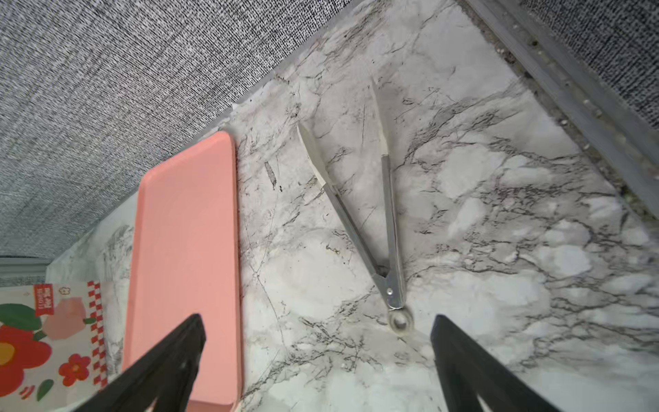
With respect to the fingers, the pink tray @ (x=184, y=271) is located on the left.
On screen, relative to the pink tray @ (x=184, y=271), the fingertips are lower.
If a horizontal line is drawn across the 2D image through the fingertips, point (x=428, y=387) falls below it.
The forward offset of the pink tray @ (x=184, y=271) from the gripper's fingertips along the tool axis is 9.0 in.
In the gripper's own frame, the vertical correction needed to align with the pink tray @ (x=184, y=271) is 7.2 in down.
